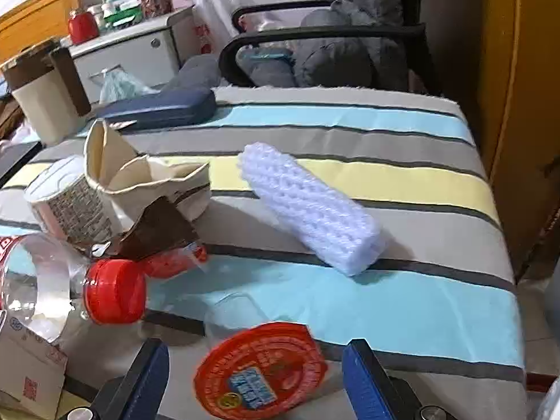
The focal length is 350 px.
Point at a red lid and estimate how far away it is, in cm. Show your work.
Pixel: (115, 284)
Edge pixels: (114, 258), (114, 323)
Apparent size = 323 - 258 = 65 px
Physical size ≈ 2.9 cm
Depth = focal length · physical size / apparent size = 350 · 2.9 / 65 = 15.6 cm
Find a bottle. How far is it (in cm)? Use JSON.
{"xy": [32, 276], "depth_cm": 14.7}
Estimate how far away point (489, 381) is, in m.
0.119
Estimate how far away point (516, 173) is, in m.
0.496
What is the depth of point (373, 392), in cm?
8.7
